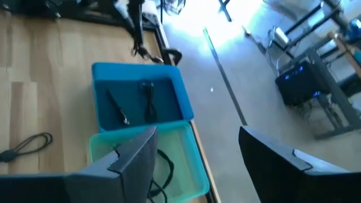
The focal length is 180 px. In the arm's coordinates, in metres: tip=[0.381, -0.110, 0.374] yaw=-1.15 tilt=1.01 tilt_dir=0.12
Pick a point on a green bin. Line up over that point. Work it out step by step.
Green bin: pixel (189, 170)
Spot straight below the gripper: (112, 196)
Error right in the image ≈ 0.192 m
Error up in the image ≈ 0.077 m
Image right, in the arm's axes = (cos(yaw), sin(yaw)) = (cos(-1.15), sin(-1.15)) = (0.408, -0.913)
Image up, in the arm's axes = (-sin(yaw), cos(yaw)) = (0.913, 0.408)
Move = error right * image right + error up * image up = 0.192 * (0.408, -0.913) + 0.077 * (0.913, 0.408) = (0.149, -0.144) m
Goal = tip + move = (0.381, -0.110) + (0.149, -0.144) = (0.530, -0.254) m
Length of the move = sqrt(0.149^2 + (-0.144)^2) = 0.207 m
Lined up before moving (within 0.02 m)? 0.207 >= 0.02, so no
